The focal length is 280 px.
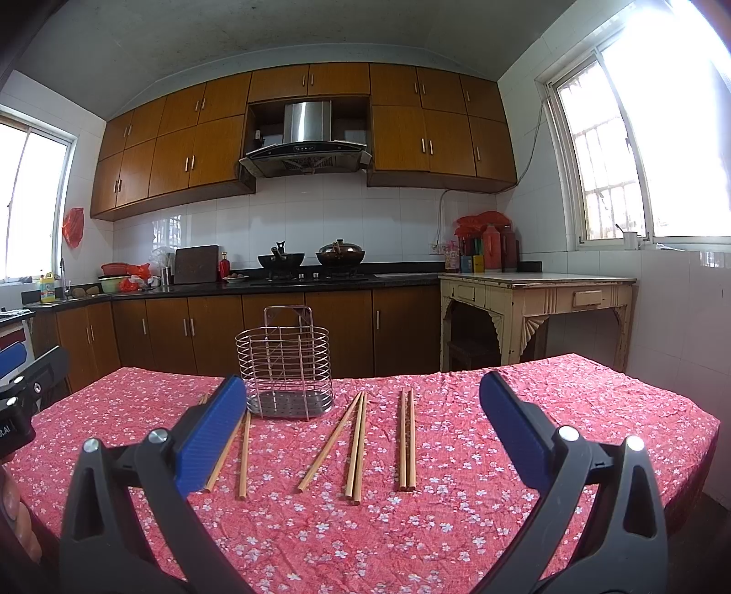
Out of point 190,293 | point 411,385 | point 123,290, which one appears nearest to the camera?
point 411,385

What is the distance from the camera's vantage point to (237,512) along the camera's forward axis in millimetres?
194

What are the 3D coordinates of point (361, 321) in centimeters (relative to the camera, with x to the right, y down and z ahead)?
(-1.9, 13.5, 158.0)

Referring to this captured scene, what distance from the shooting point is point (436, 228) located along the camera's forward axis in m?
2.13

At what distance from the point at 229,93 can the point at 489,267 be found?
2338mm

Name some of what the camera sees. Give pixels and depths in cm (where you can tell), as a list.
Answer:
- wooden chopsticks (355, 446): 32.3 cm
- tabletop (571, 411): 33.8 cm
- wire utensil holder (284, 366)

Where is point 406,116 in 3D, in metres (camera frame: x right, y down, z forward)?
(0.293, -1.271, 1.656)

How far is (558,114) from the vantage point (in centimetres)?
121.8

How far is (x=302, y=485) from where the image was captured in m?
0.24

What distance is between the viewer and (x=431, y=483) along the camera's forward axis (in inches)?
9.81

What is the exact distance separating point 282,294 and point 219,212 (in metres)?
1.08

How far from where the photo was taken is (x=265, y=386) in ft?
1.59

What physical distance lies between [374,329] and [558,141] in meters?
1.71

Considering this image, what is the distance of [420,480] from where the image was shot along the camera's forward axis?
257 mm

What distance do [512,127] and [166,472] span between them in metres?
2.44

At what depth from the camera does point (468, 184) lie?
1919 mm

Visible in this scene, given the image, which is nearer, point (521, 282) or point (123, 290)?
point (521, 282)

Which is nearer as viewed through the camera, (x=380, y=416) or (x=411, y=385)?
(x=380, y=416)
